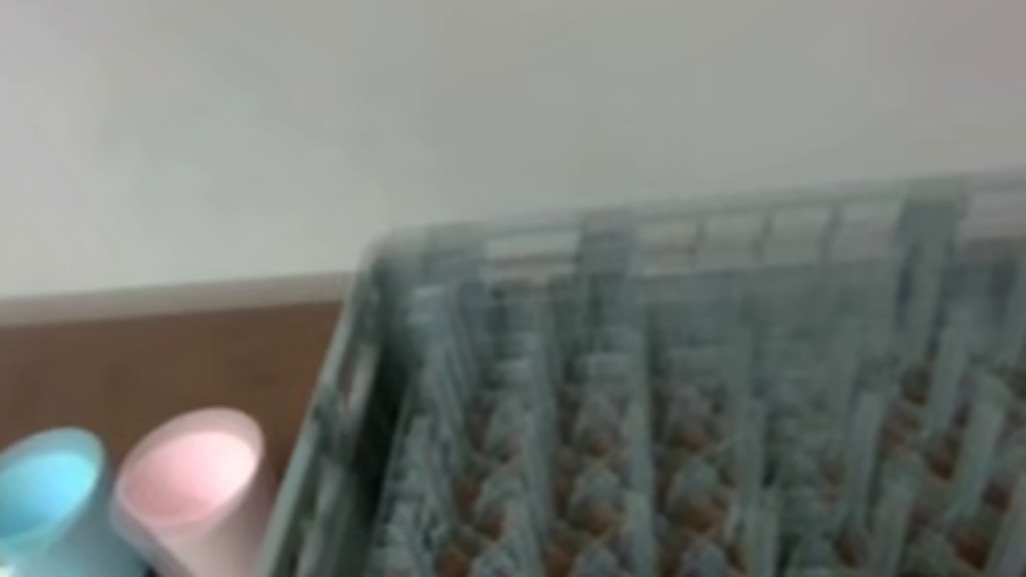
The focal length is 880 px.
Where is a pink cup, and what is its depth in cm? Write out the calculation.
Position in the image: (175, 497)
Endpoints: (154, 559), (264, 449)
Apparent size = sqrt((264 - 154)**2 + (559 - 449)**2) = 156 px
Actual size ~ 7.7 cm
Depth = focal length * actual size / apparent size = 880 * 7.7 / 156 = 43.4 cm
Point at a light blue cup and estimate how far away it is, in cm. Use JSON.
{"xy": [36, 497], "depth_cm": 47.6}
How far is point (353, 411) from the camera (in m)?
0.483
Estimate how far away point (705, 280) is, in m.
0.535
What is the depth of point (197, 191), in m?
0.653
